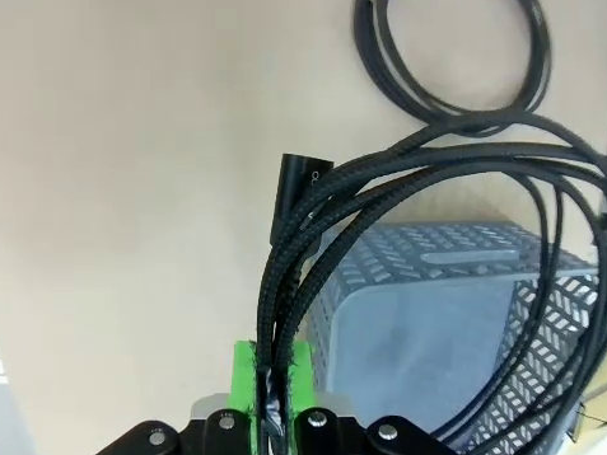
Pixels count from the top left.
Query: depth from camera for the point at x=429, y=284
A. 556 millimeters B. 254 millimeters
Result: B.
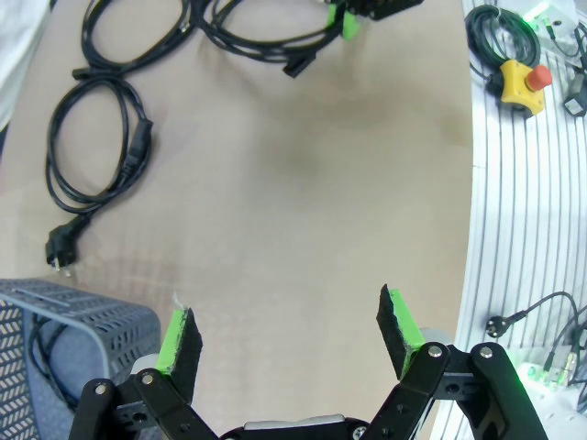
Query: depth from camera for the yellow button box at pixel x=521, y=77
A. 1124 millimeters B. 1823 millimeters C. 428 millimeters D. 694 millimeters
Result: C.
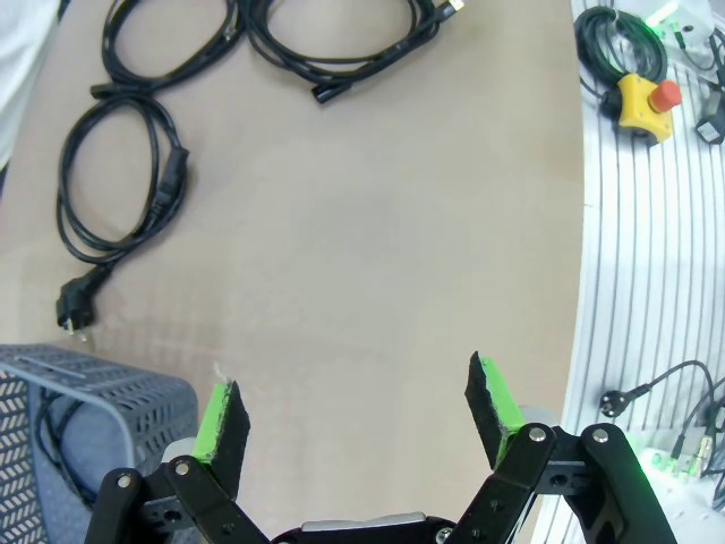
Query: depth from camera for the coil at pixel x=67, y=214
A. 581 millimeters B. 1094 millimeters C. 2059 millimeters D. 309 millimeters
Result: D.
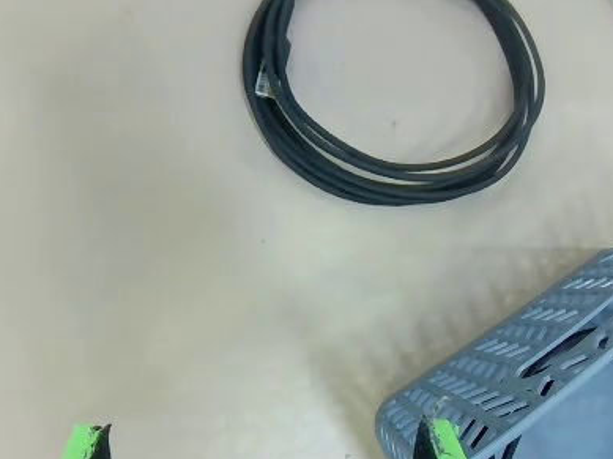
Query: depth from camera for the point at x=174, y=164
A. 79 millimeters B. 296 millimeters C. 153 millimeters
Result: B.
